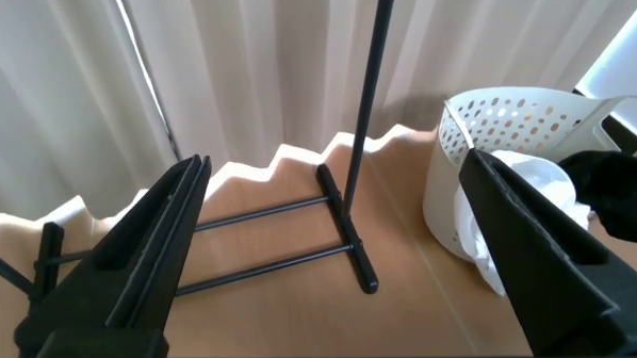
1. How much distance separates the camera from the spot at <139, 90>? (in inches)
roughly 27.7 inches
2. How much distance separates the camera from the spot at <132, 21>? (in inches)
roughly 24.1 inches
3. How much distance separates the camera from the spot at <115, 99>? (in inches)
roughly 29.0 inches
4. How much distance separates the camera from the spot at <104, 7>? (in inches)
roughly 23.0 inches
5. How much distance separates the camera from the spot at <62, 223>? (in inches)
roughly 36.3 inches
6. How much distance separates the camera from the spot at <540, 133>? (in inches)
roughly 36.9 inches
